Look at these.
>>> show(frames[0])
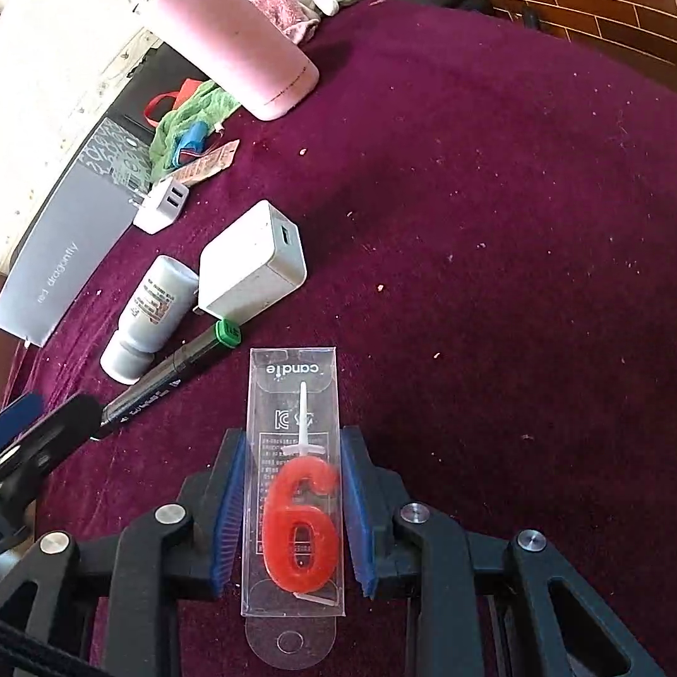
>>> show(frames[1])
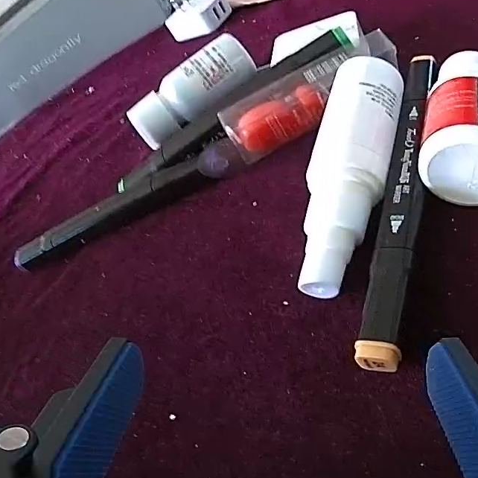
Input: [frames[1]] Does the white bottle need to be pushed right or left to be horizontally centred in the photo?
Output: Left.
